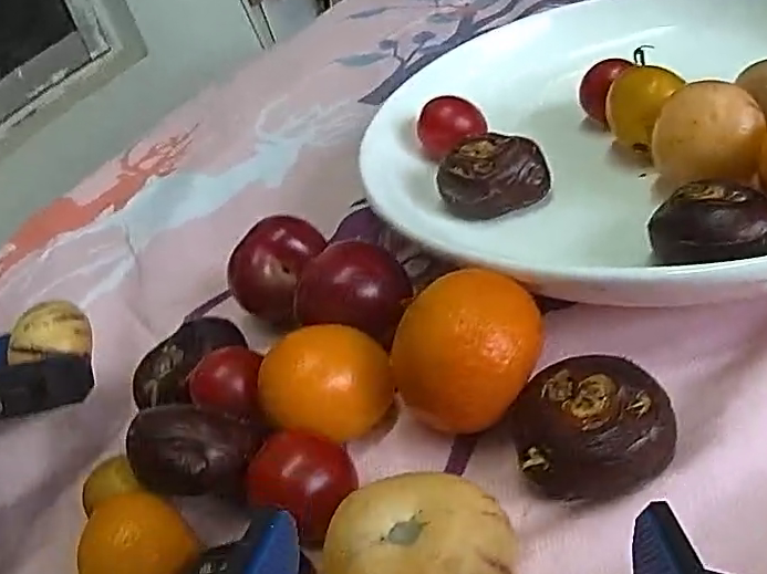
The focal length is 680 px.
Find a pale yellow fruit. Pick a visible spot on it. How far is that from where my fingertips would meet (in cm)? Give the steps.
Where the fingertips would meet: pixel (474, 531), depth ≈ 12.9 cm
Pale yellow fruit: pixel (420, 559), depth ≈ 13.3 cm
Ahead = object depth - fingertip depth = 13.3 - 12.9 = 0.4 cm
Right of the fingertips ≈ -1.1 cm
Down from the fingertips ≈ 0.7 cm
Distance = sqrt(ahead^2 + right^2 + down^2) = sqrt(0.4^2 + (-1.1)^2 + 0.7^2) = 1.4 cm
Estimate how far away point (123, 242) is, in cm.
35.9
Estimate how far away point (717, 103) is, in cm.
21.5
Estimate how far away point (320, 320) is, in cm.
21.7
